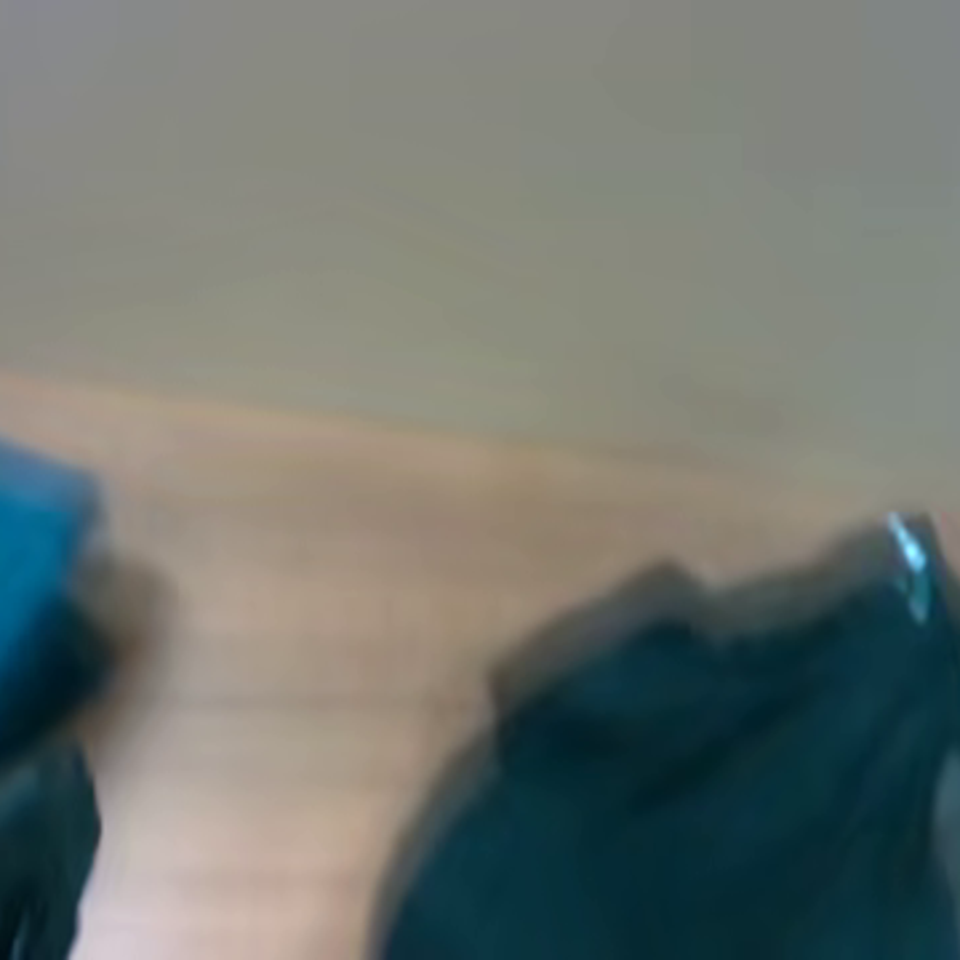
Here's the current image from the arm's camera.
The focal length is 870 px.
Vertical gripper aim correction toward the fabric at x=689, y=817 (wrist cam) - down
lateral move to align with the fabric at x=689, y=817 - right by 0.096 m
forward distance from fingertips along the tool axis to the fabric at x=689, y=817 - 0.289 m
